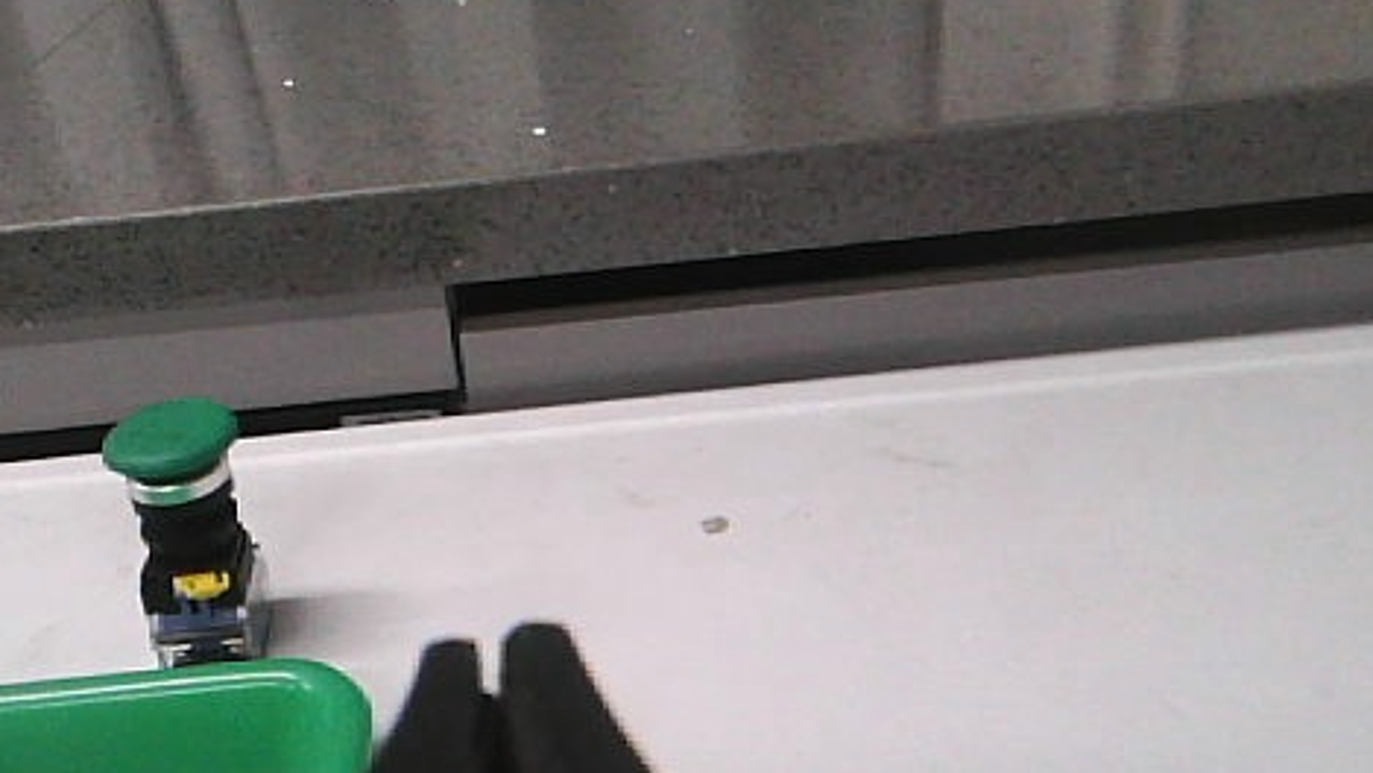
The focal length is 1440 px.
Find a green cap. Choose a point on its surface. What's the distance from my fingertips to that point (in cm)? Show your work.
Where the fingertips would meet: pixel (519, 742), depth ~ 11.7 cm
Green cap: pixel (171, 440), depth ~ 40.2 cm
Ahead = object depth - fingertip depth = 40.2 - 11.7 = 28.5 cm
Right of the fingertips ~ -9.0 cm
Down from the fingertips ~ -0.6 cm
Total distance = sqrt(ahead**2 + right**2 + down**2) = sqrt(28.5**2 + (-9.0)**2 + (-0.6)**2) = 29.9 cm
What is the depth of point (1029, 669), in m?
0.396
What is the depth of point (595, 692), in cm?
10.0
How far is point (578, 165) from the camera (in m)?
0.516
